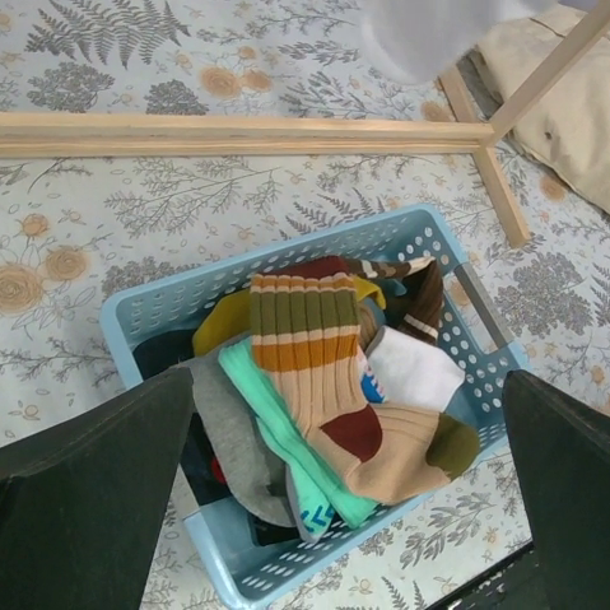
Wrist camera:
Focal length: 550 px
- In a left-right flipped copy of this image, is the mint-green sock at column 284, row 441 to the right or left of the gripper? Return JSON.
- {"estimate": "right"}
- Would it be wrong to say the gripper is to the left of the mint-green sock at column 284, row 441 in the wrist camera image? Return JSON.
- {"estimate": "yes"}
